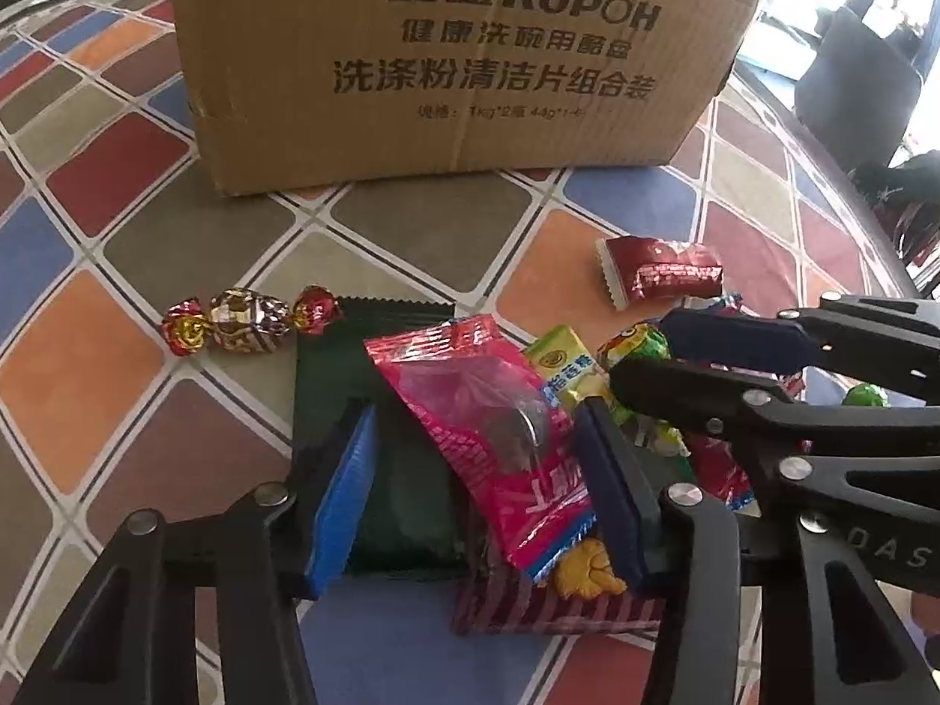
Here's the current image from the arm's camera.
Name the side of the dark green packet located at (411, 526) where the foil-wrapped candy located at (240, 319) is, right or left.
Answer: left
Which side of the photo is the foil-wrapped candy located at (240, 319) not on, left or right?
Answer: right
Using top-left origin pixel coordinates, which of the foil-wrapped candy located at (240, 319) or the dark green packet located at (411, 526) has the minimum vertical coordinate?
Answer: the foil-wrapped candy
